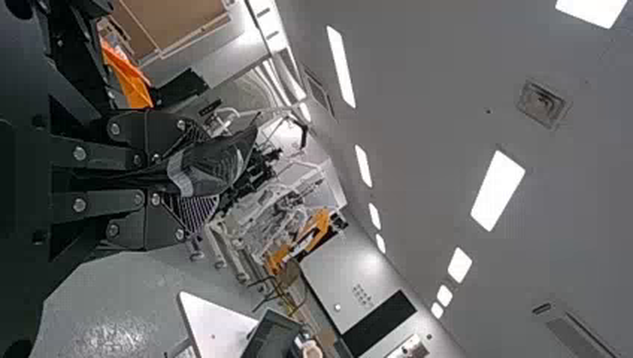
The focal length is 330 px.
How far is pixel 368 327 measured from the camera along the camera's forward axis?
789.0 cm

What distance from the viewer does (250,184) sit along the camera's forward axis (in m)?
3.366

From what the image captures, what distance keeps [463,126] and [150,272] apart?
9.263ft

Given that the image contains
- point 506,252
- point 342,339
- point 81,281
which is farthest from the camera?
point 342,339

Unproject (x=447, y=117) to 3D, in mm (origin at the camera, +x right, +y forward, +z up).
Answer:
(1146, 2955, 553)

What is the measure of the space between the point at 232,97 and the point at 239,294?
9.306 feet

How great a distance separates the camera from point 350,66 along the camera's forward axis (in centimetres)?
414.0

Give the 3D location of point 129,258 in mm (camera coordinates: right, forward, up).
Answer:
(-1373, 2296, -581)

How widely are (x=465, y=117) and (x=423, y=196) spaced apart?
1.960m

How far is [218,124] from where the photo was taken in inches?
143.17

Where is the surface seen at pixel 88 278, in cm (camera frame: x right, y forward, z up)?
(-131.9, 182.0, -57.2)

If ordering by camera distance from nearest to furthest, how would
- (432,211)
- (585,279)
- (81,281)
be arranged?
1. (81,281)
2. (585,279)
3. (432,211)

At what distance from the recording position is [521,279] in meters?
3.506

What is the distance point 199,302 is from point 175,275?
1.882m

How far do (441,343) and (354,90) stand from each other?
695.2cm

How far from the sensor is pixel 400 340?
7.978m

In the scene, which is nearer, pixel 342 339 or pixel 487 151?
pixel 487 151

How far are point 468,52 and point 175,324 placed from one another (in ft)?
9.357

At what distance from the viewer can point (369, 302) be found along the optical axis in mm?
7941

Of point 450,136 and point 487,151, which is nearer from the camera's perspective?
point 487,151

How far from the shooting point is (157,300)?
7.530ft

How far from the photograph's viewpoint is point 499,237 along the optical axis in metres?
3.420
